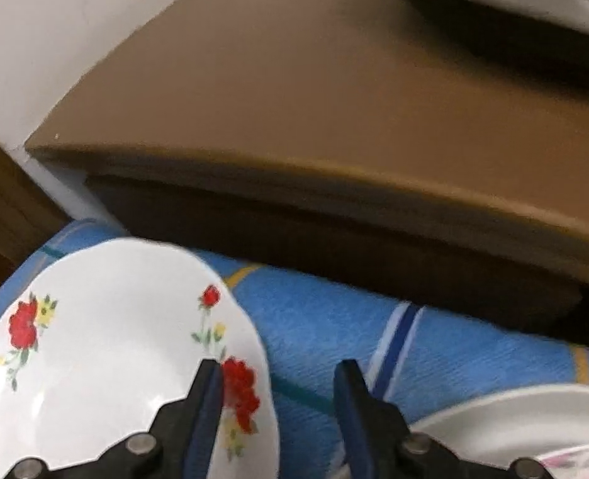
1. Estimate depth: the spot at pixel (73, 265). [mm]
171 millimetres
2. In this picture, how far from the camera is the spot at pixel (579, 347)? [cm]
12.5 centimetres
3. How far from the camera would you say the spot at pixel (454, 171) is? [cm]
12.3 centimetres
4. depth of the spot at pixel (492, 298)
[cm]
15.2 centimetres
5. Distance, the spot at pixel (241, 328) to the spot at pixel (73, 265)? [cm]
10.4 centimetres
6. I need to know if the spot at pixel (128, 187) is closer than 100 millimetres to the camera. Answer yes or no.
No
